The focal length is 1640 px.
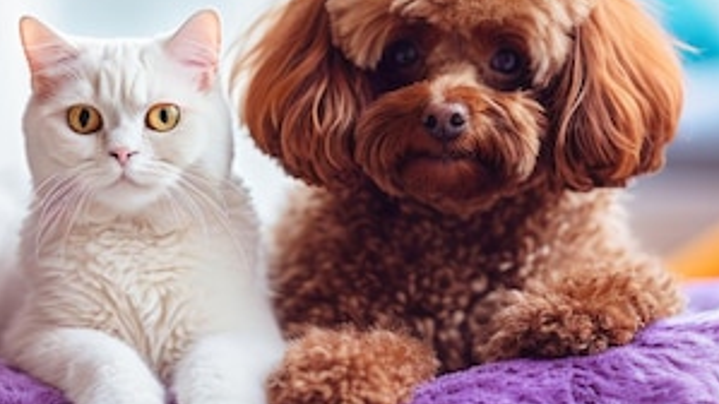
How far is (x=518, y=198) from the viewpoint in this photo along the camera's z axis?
1600 mm

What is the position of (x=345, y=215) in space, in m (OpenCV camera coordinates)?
(-0.01, 0.01, 1.64)

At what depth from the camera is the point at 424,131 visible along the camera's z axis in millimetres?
1434

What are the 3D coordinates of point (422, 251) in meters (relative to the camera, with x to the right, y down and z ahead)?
(0.06, 0.05, 1.61)

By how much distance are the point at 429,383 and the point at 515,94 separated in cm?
27

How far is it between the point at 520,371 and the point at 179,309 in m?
0.31

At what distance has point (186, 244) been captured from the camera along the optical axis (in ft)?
4.86

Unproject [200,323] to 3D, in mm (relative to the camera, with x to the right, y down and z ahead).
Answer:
(-141, 108, 1455)

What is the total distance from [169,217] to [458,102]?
277 mm

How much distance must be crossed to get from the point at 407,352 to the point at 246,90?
0.31 meters

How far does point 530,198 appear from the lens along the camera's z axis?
1.60 metres

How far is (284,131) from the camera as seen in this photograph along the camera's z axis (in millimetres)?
1525

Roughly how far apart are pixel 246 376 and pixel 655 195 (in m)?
1.65

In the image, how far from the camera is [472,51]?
4.93 ft

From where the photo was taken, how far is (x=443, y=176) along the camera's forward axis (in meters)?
1.45

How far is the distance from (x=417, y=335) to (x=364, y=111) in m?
0.24

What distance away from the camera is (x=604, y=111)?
4.90 feet

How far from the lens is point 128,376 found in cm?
133
